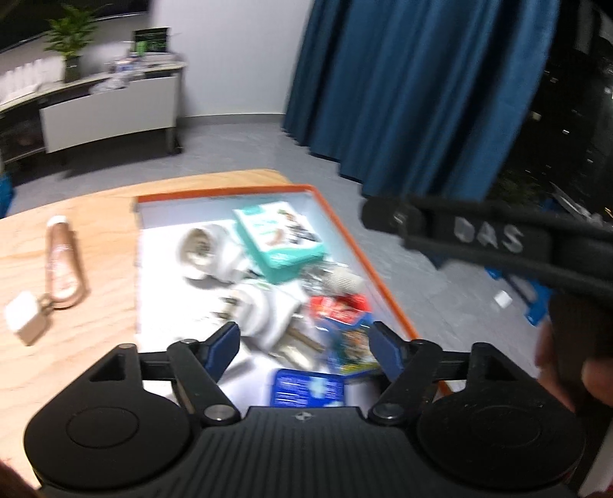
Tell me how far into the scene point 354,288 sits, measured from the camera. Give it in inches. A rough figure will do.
about 10 in
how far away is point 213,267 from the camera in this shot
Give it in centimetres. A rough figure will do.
about 25 cm
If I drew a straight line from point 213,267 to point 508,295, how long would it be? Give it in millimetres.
about 1254 mm
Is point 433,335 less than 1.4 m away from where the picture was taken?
yes
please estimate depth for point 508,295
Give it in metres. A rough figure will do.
about 1.02 m
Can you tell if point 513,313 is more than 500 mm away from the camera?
yes
